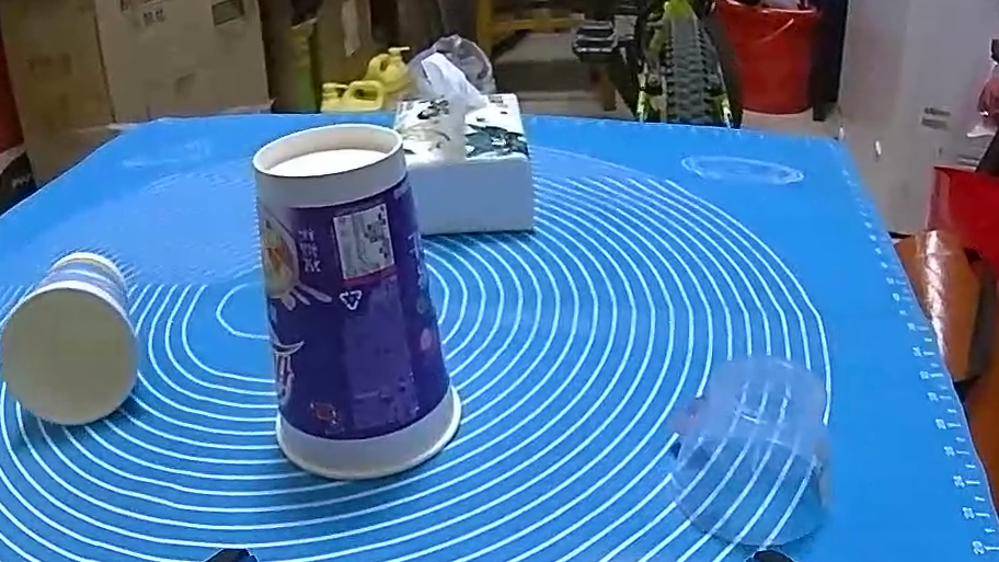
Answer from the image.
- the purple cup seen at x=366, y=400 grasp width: 61 mm
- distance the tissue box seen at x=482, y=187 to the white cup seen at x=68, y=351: 256 mm
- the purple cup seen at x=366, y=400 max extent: 137 mm
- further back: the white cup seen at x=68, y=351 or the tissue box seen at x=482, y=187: the tissue box
